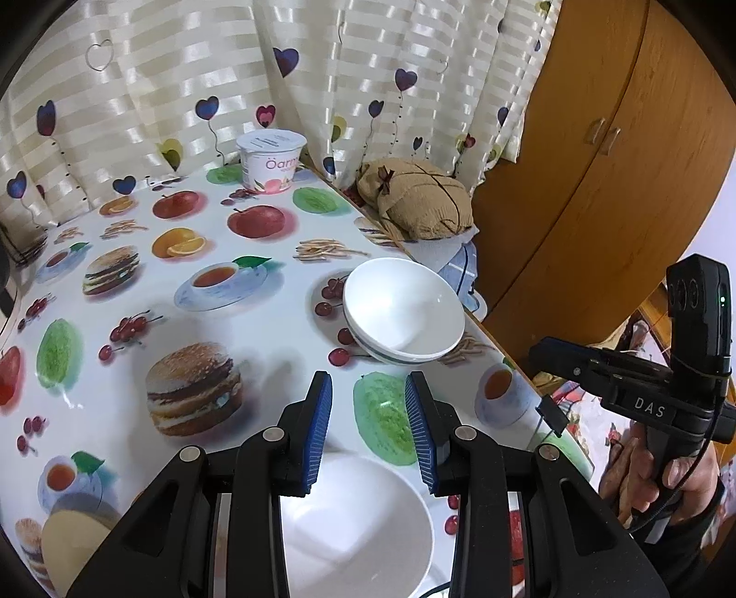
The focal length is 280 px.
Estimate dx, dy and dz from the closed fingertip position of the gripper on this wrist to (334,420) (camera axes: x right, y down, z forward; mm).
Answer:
(-26, 59, 94)

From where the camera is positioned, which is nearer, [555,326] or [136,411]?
[136,411]

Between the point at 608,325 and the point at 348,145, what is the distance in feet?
3.196

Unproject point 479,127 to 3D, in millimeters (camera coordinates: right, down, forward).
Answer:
(342, -548, 675)

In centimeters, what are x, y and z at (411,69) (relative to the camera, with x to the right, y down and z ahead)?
(11.5, -60.0, 51.2)

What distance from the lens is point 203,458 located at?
0.063 m

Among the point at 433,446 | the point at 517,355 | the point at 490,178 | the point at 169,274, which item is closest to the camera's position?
the point at 433,446

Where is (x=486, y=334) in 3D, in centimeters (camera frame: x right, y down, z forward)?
(15.0, 3.2, 32.8)

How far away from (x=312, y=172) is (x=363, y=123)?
194 mm

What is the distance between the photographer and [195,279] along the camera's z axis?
27.9 centimetres

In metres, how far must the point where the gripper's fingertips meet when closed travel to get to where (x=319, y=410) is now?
0.039

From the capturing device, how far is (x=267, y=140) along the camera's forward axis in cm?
38.1

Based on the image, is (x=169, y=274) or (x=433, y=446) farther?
(x=169, y=274)

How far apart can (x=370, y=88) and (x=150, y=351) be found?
2.056 ft

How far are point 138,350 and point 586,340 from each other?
1159mm

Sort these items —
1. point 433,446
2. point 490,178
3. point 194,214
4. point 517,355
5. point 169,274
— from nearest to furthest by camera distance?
point 433,446 < point 169,274 < point 194,214 < point 490,178 < point 517,355

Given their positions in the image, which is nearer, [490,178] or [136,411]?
[136,411]

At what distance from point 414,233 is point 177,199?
491 millimetres

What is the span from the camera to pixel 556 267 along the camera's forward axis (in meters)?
0.784

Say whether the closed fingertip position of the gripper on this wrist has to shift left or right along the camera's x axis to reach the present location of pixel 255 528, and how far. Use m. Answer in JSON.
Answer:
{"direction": "left", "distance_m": 0.023}

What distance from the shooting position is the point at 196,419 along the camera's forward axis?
0.191m

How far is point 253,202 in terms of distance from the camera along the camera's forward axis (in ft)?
1.302

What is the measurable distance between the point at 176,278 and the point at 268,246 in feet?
0.406

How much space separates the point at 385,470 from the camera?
0.461ft

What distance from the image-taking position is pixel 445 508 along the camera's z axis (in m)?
0.189

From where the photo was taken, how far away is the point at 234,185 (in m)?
0.421

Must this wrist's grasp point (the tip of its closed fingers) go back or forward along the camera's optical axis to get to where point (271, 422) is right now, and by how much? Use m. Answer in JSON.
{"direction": "forward", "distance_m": 0.079}
